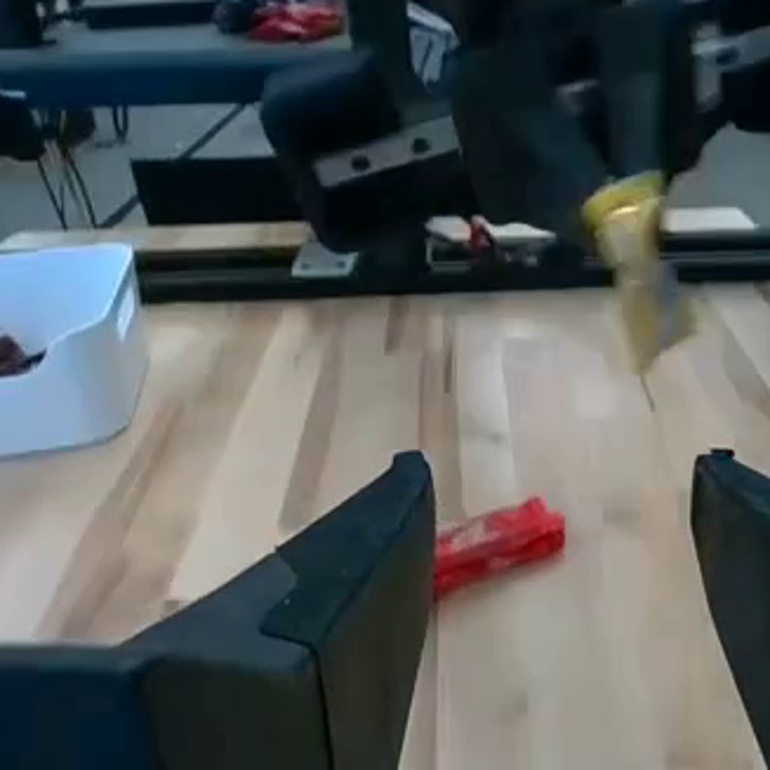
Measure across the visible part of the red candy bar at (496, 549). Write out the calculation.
True size: about 3.0 cm
Opposite edges: (483, 514), (505, 572)
Size in pixels = sqrt((505 - 483)^2 + (572 - 514)^2) = 62 px
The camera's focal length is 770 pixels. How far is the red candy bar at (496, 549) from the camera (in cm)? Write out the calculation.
Depth = focal length * true size / size in pixels = 770 * 3.0 / 62 = 37.3 cm
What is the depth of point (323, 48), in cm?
88.9
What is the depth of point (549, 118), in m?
0.214
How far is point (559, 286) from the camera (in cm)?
65.1
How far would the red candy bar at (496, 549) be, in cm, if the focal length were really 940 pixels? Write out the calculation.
Depth = focal length * true size / size in pixels = 940 * 3.0 / 62 = 45.5 cm
